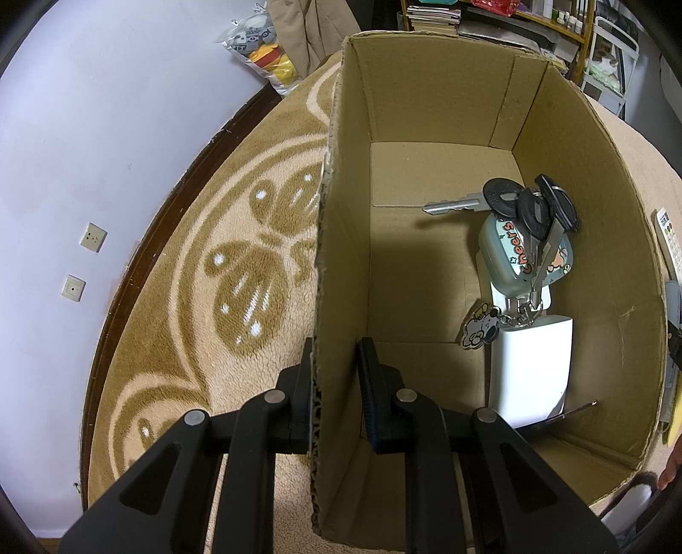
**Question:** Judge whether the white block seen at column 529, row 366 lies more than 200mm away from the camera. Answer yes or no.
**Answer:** No.

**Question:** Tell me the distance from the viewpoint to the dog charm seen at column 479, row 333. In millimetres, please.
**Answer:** That's 135mm.

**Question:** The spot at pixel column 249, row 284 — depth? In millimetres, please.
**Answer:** 214mm.

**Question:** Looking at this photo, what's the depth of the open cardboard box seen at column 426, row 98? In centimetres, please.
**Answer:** 15.1cm.

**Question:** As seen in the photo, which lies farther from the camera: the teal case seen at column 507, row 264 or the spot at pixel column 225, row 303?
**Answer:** Looks like the spot at pixel column 225, row 303.

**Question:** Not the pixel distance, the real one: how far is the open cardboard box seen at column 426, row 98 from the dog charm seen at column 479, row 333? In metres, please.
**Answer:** roughly 0.164m

